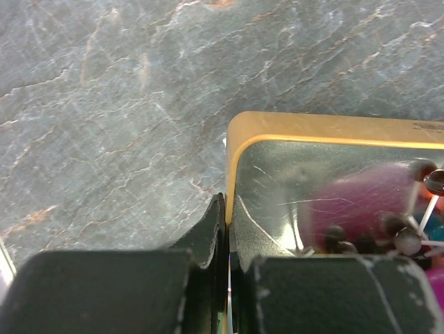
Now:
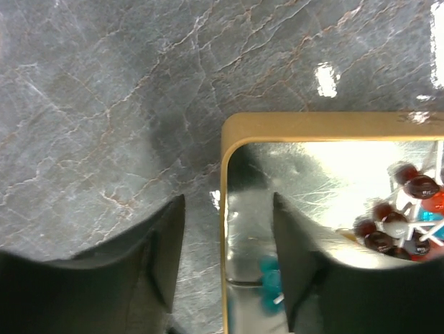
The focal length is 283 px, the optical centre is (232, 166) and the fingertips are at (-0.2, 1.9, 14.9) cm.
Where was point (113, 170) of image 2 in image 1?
[201, 163]
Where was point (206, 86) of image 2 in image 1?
[270, 105]
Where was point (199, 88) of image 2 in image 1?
[265, 106]
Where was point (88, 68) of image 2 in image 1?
[194, 93]
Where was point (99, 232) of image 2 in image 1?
[184, 211]
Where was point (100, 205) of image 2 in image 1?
[188, 190]
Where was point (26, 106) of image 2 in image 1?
[151, 118]
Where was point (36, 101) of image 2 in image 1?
[158, 114]
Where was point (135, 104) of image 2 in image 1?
[221, 117]
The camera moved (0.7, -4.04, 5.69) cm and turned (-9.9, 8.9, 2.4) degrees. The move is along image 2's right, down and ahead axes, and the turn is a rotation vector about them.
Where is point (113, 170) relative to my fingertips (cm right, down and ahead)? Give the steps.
Match in image 1: (201, 163)
Lens distortion: small
Corrected for the turn = (201, 163) rotated by (9.9, -8.9, -2.4) degrees = (153, 115)
Disparity in y = 115 - 170 = -55 px
Pixels from centre = 115 - 166 = -51 px
Depth = (focal length × move down - pixels from centre × move ahead) / disparity = (283 × (-4.04) - (-51) × 5.69) / (-55) = (-1143.32 - (-290.19)) / (-55) = -853.13 / (-55) = 15.5 cm
Right of the camera = (x - centre x) × depth / focal length = (113 - 232) × 15.5 / 283 = -6.5 cm
Down from the camera = (y - centre y) × depth / focal length = (170 - 166) × 15.5 / 283 = 0.2 cm
From the fingertips = (right, down, depth) - fingertips = (-6.5, 0.2, 15.5) - (-0.2, 1.9, 14.9) = (-6.3, -1.7, 0.6) cm
Would the fingertips close on that exact spot? no
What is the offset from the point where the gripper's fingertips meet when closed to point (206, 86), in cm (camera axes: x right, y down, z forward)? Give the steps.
Match in image 1: (270, 105)
Lens distortion: small
Corrected for the turn = (270, 105) rotated by (9.9, -8.9, -2.4) degrees = (223, 51)
Disparity in y = 51 - 86 = -35 px
Pixels from centre = 51 - 166 = -115 px
Depth = (focal length × move down - pixels from centre × move ahead) / disparity = (283 × (-4.04) - (-115) × 5.69) / (-35) = (-1143.32 - (-654.35)) / (-35) = -488.97 / (-35) = 14.0 cm
Right of the camera = (x - centre x) × depth / focal length = (206 - 232) × 14.0 / 283 = -1.3 cm
Down from the camera = (y - centre y) × depth / focal length = (86 - 166) × 14.0 / 283 = -4.0 cm
From the fingertips = (right, down, depth) - fingertips = (-1.3, -4.0, 14.0) - (-0.2, 1.9, 14.9) = (-1.1, -5.9, -0.9) cm
Would the fingertips close on that exact spot? no
